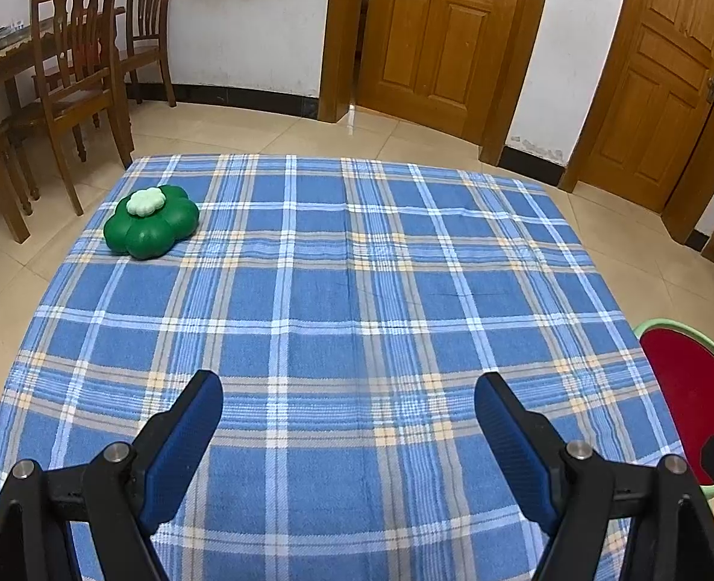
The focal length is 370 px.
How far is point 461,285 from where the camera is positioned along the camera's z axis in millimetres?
317

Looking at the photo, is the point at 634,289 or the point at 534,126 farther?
the point at 534,126

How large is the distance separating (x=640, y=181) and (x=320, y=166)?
7.362ft

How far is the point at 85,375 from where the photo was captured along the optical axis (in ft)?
0.695

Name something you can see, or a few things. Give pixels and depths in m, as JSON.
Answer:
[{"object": "blue plaid tablecloth", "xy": [332, 299], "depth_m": 0.290}]

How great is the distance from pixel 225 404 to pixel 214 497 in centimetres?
6.2

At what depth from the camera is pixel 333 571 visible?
159 millimetres

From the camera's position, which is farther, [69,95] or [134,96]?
[134,96]

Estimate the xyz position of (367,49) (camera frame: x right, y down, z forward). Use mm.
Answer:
(63, -1360, 1786)

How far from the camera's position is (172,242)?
30.0 centimetres

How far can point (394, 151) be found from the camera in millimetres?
1689

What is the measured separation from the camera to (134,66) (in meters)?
1.438

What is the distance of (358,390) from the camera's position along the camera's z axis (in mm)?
240

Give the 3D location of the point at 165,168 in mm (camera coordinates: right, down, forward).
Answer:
(-239, -151, 401)

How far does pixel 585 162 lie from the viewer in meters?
1.584

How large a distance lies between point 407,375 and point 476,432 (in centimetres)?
6.3

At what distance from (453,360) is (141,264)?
273 millimetres

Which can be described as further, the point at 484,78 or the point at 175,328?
the point at 484,78
